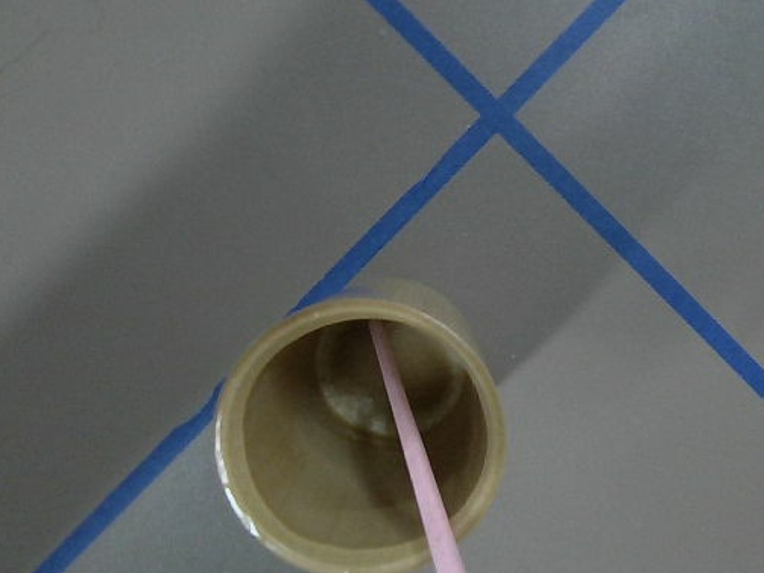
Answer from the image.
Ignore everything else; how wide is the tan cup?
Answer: 0.083 meters.
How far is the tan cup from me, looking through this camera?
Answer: 0.263 meters.
